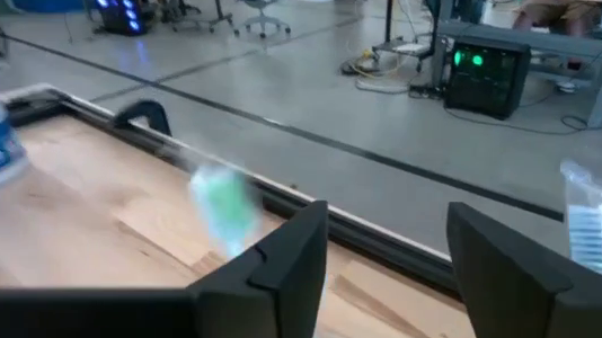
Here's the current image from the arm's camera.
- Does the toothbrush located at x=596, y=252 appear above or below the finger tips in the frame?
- below
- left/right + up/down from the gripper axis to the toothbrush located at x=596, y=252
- right by 3.2in; down by 1.1in
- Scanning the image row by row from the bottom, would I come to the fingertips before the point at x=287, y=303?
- no
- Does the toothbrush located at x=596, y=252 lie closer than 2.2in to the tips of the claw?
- no
